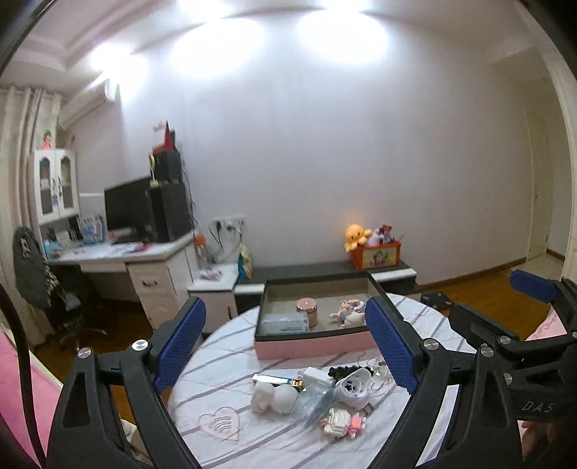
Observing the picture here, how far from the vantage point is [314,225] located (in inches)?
60.00

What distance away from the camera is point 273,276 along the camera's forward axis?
1.441m

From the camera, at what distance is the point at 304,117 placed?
1349 mm

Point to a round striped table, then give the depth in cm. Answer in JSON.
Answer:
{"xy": [224, 364], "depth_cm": 34.6}

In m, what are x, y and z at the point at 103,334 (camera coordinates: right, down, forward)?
(-1.484, 0.795, 1.247)

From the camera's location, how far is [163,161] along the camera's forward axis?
45.78 inches

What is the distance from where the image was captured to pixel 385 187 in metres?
1.452

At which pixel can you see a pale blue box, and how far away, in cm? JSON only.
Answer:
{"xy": [285, 323], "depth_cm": 38.2}

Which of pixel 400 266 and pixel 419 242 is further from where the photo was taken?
pixel 419 242

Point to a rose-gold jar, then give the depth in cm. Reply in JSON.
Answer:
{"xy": [307, 311], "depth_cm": 42.6}

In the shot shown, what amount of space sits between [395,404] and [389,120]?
1679 mm

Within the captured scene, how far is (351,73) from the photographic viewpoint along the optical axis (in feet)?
4.109

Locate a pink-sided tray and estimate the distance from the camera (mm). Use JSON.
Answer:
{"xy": [314, 349], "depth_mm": 354}

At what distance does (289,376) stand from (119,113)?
7.220ft

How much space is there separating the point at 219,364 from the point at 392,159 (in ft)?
5.264

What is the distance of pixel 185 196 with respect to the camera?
1.404 m

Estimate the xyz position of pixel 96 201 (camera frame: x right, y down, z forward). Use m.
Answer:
(-1.747, -0.342, 1.510)

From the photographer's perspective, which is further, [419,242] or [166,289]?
[419,242]

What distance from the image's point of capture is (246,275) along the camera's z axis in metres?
1.417

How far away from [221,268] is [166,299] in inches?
18.73
